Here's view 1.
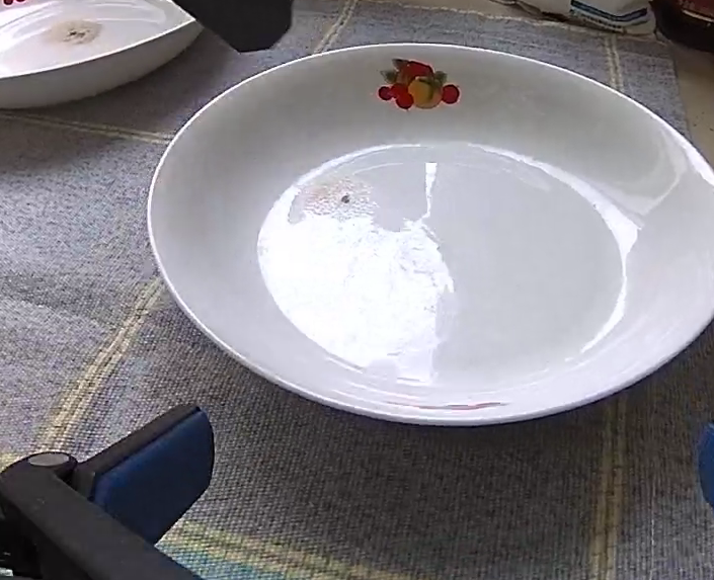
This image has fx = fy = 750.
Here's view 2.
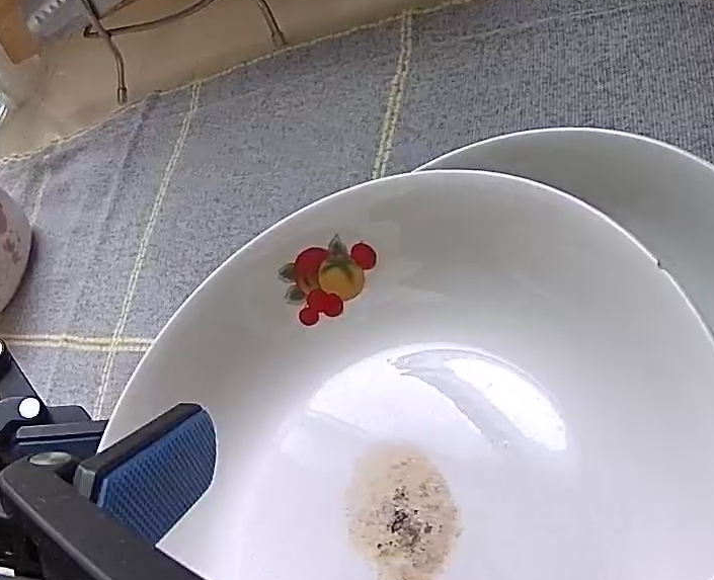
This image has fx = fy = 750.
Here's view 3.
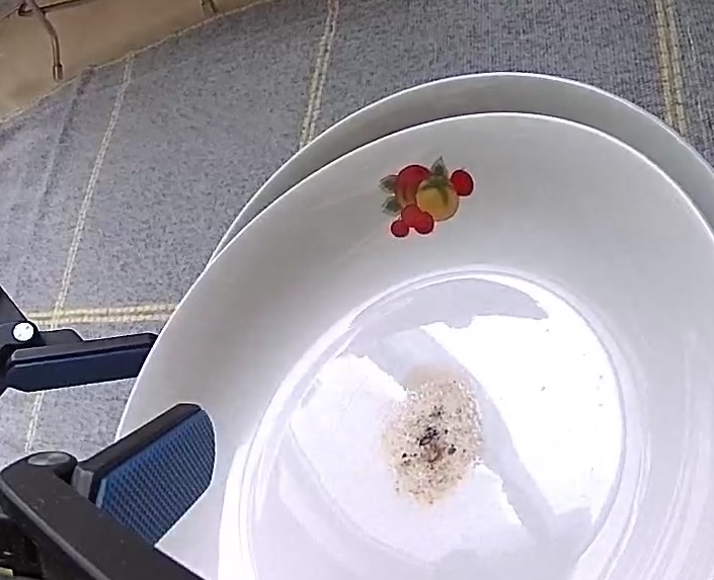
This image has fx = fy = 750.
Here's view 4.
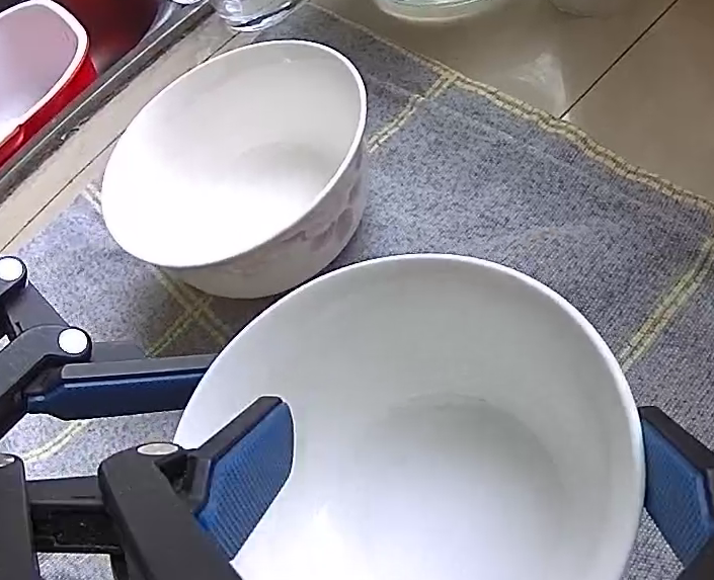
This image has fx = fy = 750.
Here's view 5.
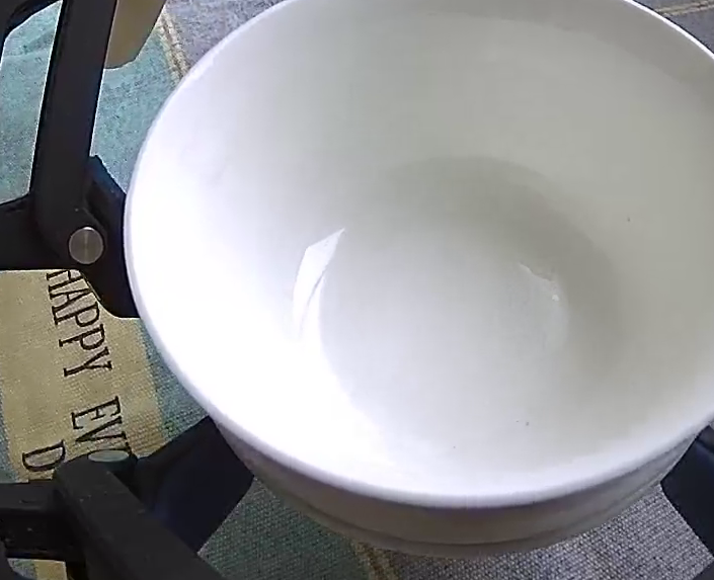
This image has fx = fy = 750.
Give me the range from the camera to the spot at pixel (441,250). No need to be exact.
Depth: 15 centimeters.

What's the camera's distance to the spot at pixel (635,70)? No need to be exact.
That's 13 centimeters.

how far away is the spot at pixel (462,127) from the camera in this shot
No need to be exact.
Roughly 15 centimeters.

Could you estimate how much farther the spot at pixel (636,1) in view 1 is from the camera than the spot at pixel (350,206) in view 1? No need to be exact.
Depth difference is 9 centimeters.

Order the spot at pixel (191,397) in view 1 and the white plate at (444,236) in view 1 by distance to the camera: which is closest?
The spot at pixel (191,397) in view 1 is in front.

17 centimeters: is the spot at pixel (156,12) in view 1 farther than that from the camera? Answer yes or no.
Yes.

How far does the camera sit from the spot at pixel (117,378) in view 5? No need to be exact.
Somewhere near 23 centimeters.

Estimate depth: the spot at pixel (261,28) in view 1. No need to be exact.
I'd say 17 centimeters.

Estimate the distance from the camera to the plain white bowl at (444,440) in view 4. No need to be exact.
Somewhere near 15 centimeters.

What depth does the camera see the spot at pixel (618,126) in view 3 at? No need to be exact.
17 centimeters from the camera.

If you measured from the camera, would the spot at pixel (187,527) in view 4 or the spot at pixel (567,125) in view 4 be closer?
The spot at pixel (187,527) in view 4 is closer to the camera.

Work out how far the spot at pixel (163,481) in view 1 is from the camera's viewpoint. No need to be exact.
Roughly 11 centimeters from the viewpoint.

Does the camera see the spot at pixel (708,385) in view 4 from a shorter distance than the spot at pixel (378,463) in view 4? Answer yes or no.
No.

